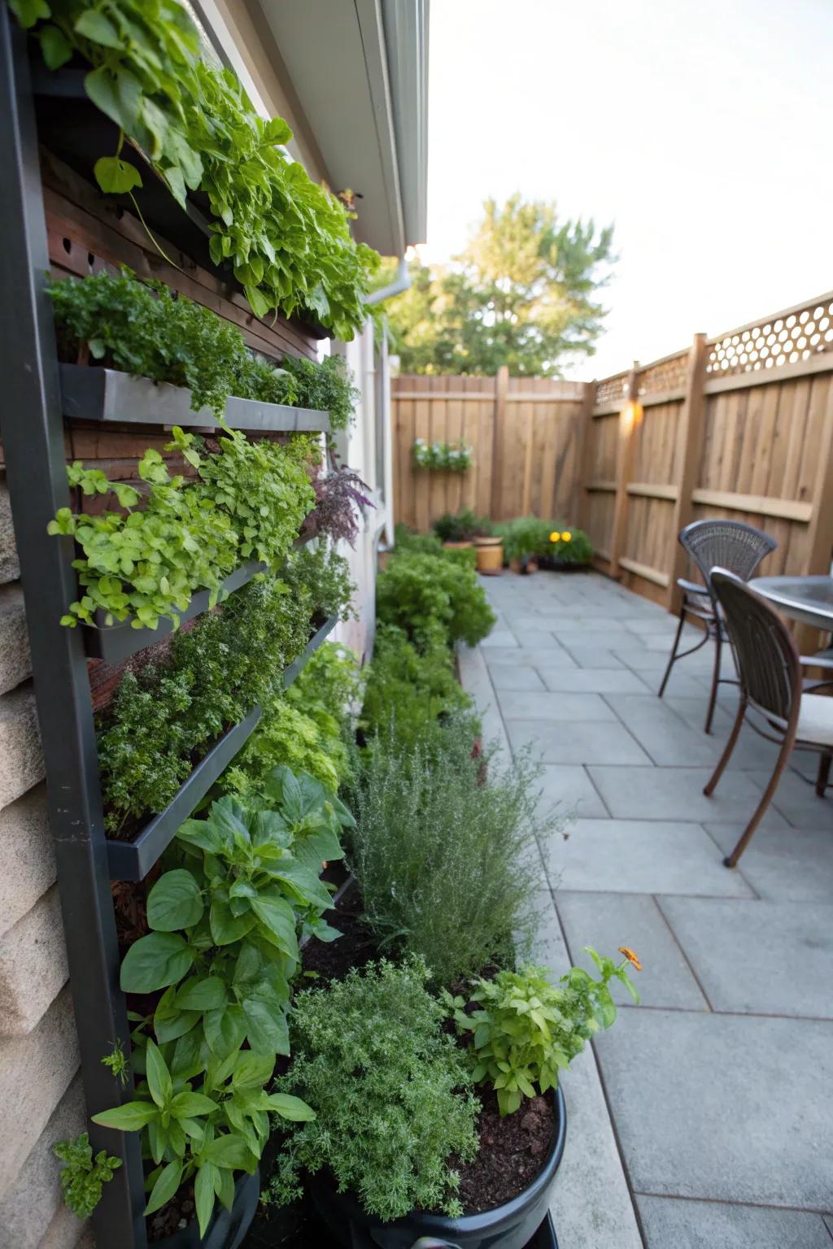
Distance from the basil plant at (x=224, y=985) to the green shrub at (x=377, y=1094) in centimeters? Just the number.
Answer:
30.5
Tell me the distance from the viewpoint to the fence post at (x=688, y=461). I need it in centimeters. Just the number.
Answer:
454.9
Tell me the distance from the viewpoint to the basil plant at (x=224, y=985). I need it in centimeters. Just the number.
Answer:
87.2
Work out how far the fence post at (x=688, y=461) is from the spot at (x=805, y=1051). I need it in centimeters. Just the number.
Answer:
369.2
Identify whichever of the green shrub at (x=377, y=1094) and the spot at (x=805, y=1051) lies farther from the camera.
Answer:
spot at (x=805, y=1051)
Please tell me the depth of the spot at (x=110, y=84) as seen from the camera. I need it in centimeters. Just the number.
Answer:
57.6
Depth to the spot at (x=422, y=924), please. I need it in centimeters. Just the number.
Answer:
128.7
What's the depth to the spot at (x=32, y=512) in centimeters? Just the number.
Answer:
65.1
